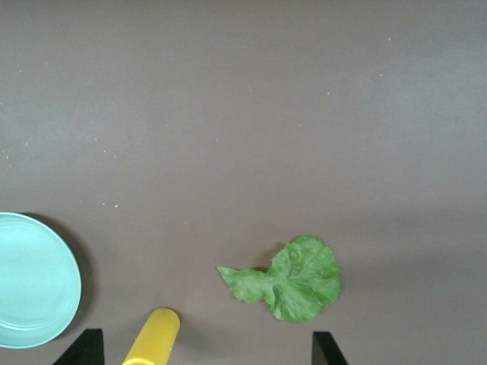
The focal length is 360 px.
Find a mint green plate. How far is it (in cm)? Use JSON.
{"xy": [10, 281], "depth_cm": 51.5}
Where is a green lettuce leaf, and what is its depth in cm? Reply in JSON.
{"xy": [300, 284], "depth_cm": 50.2}
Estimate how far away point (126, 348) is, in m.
0.533
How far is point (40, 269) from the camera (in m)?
0.511
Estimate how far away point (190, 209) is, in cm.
49.9
